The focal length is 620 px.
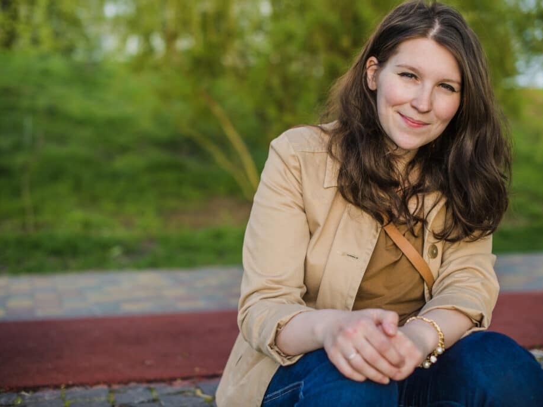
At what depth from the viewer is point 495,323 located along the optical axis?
186 inches

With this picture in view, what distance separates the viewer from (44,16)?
38.6 feet

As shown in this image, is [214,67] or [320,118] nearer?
[320,118]

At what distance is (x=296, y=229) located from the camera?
2.07 meters

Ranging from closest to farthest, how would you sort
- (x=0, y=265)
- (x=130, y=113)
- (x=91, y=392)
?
(x=91, y=392), (x=0, y=265), (x=130, y=113)

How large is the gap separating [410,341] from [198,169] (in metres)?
10.6

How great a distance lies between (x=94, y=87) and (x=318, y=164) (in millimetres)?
13383

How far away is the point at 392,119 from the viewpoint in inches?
84.9

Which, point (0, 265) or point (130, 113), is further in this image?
point (130, 113)

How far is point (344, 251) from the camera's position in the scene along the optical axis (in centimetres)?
209

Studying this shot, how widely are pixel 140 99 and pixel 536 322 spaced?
7.71m

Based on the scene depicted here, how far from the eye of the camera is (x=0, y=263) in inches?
288

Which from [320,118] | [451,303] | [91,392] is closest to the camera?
[451,303]

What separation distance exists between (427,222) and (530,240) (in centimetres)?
817

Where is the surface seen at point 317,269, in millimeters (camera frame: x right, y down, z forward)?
(155, 223, 2097)

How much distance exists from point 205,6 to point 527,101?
227 inches

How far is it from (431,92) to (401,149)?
26 centimetres

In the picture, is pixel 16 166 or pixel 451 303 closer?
pixel 451 303

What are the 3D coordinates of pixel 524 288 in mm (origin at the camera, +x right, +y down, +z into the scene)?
(2470, 835, 6043)

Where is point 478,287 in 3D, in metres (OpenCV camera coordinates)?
(0.72, 0.29, 2.14)

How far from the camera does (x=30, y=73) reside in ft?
46.4

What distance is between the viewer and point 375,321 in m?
1.67

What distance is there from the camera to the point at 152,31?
936 centimetres
